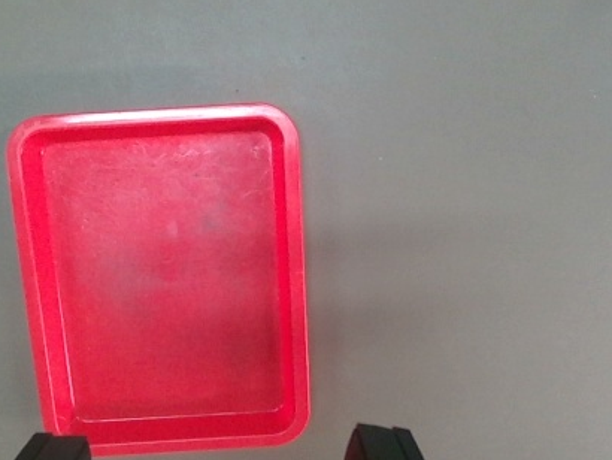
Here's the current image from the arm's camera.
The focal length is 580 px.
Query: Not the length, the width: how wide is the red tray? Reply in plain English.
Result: Close to 26.4cm.
